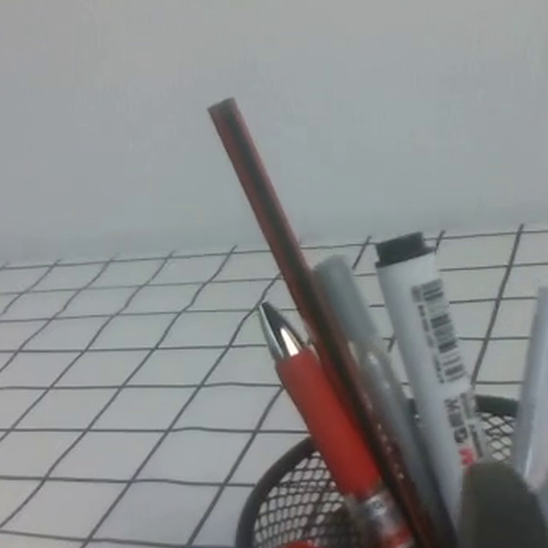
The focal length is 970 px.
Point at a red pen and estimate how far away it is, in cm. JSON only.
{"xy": [345, 453], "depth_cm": 25.0}
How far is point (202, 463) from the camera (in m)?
0.455
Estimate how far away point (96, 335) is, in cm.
60.6
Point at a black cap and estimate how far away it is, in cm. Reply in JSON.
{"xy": [406, 248], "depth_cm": 24.4}
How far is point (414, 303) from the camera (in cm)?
24.4
